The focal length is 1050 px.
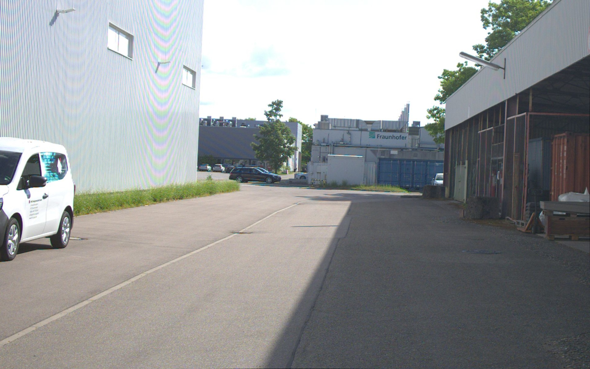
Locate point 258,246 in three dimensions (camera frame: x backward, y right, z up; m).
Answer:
(-21.12, -0.70, -1.30)

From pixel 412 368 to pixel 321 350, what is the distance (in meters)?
1.06

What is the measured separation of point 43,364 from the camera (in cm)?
832

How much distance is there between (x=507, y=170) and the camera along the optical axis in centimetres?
4101

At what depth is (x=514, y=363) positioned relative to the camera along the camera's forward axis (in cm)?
842

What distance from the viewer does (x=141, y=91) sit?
43.9 metres

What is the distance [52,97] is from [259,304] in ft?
71.5

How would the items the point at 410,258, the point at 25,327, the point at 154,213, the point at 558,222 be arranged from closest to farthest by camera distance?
the point at 25,327 < the point at 410,258 < the point at 558,222 < the point at 154,213

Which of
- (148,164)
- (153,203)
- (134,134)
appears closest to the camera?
(153,203)

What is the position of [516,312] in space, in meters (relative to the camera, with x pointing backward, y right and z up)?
(-11.52, 2.44, -1.43)

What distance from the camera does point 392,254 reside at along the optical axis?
19.0 meters

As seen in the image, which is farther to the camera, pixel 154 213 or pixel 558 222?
pixel 154 213

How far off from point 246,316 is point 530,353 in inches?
123

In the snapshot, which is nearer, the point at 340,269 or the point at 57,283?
the point at 57,283

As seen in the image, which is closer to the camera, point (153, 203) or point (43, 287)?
point (43, 287)

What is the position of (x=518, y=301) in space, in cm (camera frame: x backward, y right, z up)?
(-1245, 267, -142)

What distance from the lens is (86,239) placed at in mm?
20090

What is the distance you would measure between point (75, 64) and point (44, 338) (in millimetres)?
25761

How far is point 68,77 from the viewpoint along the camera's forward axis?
33.5 m

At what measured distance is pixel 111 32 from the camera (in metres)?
38.7

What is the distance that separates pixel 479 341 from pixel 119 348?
10.5ft

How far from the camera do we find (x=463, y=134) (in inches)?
2268

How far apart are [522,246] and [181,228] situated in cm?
817
